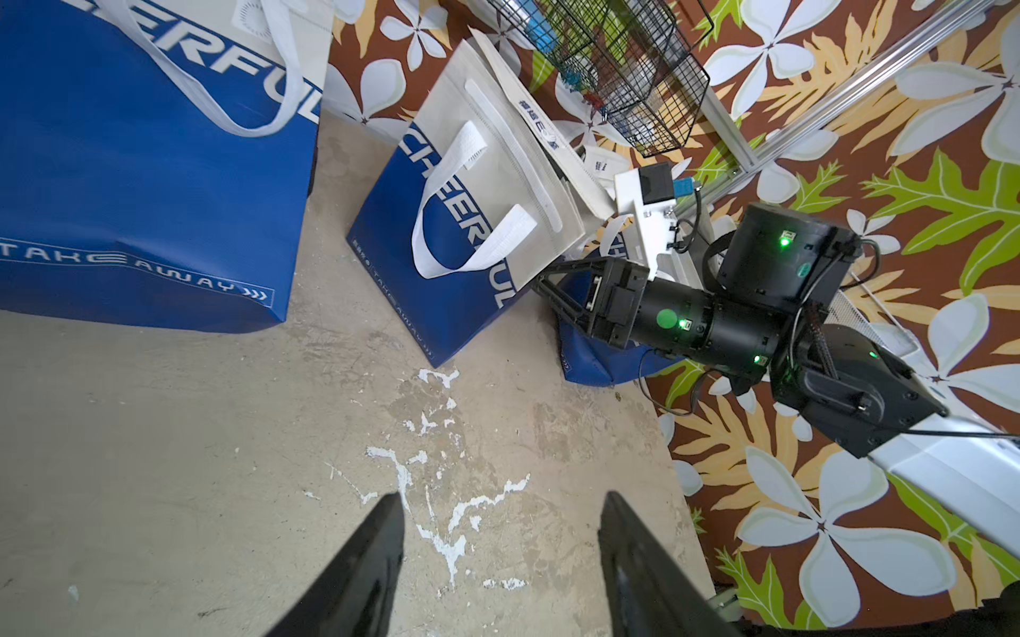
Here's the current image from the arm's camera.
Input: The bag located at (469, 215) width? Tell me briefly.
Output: Roughly 185 mm.
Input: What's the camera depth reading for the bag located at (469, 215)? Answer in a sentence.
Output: It's about 351 mm away.
